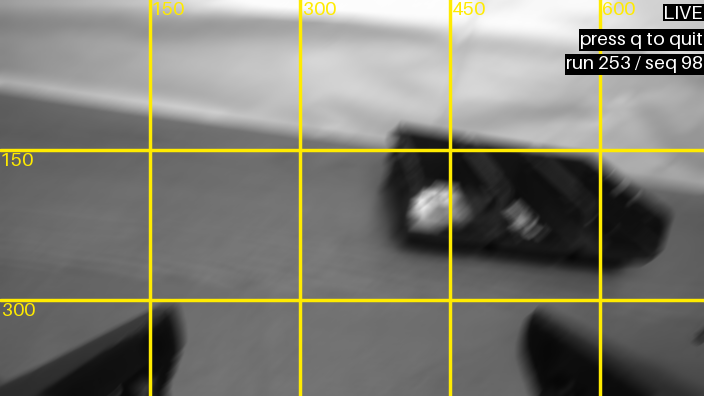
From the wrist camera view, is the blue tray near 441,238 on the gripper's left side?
no
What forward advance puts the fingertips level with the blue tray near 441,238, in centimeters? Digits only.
25.2
